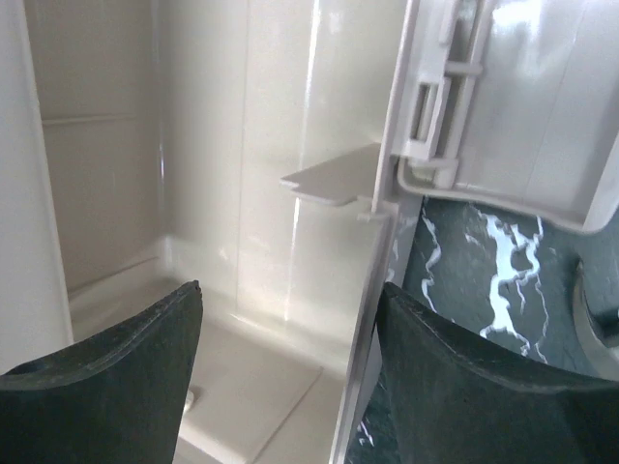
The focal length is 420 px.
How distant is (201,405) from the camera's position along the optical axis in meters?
0.245

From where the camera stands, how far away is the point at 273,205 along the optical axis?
0.891 feet

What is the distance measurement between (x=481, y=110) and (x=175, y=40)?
0.741ft

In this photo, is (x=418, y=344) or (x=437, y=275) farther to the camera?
(x=437, y=275)

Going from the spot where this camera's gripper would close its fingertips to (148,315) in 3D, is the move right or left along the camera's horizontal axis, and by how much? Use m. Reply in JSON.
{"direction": "left", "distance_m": 0.034}

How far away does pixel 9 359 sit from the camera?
178 millimetres

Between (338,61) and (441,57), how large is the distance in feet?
0.434

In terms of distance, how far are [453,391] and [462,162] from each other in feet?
0.208

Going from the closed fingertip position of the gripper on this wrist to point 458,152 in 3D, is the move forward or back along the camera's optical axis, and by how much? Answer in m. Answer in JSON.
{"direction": "back", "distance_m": 0.033}

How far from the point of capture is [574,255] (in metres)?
0.199

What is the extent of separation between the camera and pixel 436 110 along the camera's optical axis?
0.107 meters

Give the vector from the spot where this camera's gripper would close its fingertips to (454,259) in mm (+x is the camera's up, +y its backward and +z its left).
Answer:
(6, -77, -85)

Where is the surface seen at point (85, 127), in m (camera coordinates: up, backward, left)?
(0.066, -0.258, 0.141)

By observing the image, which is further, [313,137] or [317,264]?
[317,264]

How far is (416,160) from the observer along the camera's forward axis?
112mm

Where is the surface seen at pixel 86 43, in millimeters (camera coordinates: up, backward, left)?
(115, -247, 135)

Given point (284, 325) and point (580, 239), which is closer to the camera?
point (580, 239)

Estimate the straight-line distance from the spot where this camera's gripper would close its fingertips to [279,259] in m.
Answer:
0.134

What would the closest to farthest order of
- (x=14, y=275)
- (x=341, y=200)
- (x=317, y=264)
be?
(x=341, y=200), (x=14, y=275), (x=317, y=264)

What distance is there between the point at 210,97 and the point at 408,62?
0.629 feet

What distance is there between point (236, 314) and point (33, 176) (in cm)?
17.9

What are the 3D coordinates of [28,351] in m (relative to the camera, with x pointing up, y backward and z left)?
(-0.055, -0.186, 0.130)

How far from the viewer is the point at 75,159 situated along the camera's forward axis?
25.6 cm

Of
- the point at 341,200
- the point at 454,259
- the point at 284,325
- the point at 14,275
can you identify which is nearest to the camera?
the point at 341,200

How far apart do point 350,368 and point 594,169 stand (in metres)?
0.092

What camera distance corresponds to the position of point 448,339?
9.2cm

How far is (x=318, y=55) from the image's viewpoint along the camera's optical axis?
0.228 m
